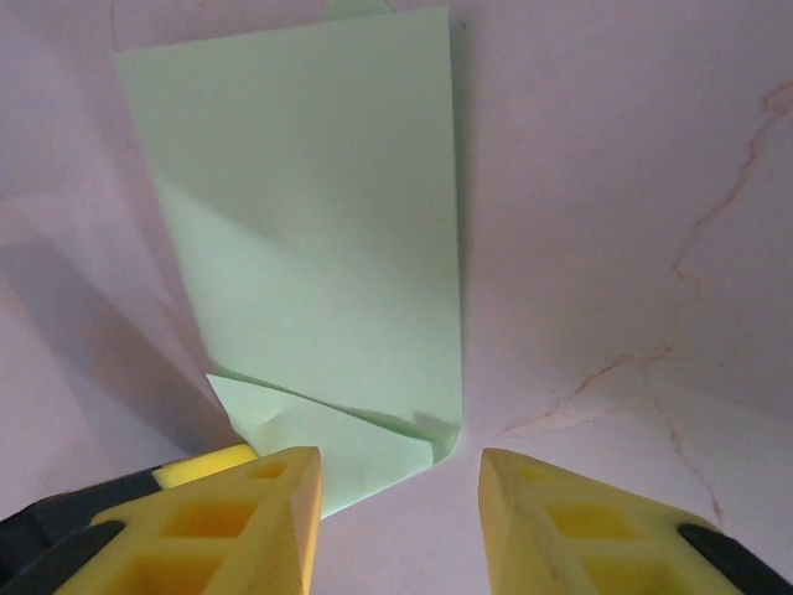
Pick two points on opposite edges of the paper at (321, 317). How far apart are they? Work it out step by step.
True span ≈ 13.9 cm
Opposite edges: (280, 31), (349, 504)
Apparent span = √((349 - 280)² + (504 - 31)²) = 478 px
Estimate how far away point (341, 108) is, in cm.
11.1
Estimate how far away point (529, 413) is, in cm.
11.2
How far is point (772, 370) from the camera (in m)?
0.08
